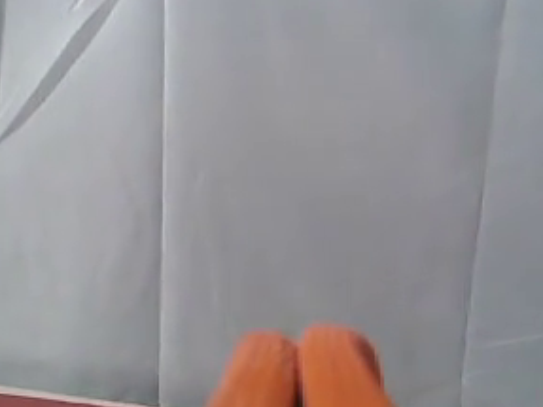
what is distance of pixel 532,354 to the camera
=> That's 709 mm.
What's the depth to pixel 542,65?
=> 634 mm, roughly.
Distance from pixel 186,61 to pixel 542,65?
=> They're about 255 mm apart.
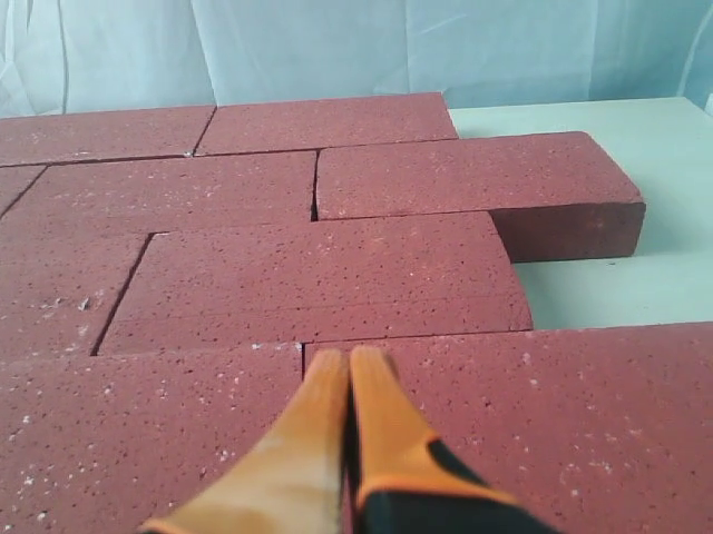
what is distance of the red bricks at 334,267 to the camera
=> That's 344 mm.
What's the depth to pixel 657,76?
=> 645 mm, roughly.
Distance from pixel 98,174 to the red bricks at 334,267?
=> They're about 252 mm apart.
